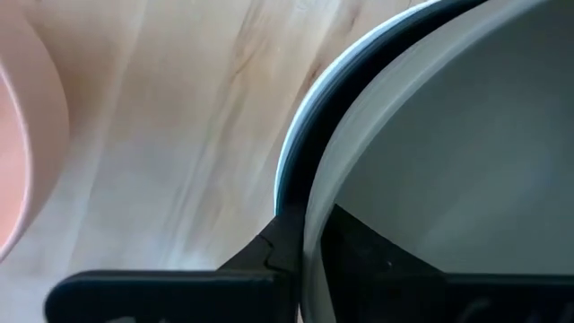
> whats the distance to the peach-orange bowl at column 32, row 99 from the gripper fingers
105 mm
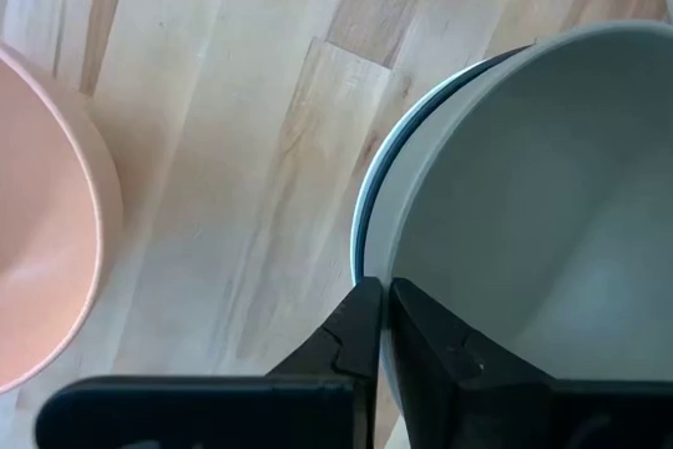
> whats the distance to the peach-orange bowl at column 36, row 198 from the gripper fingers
202 mm
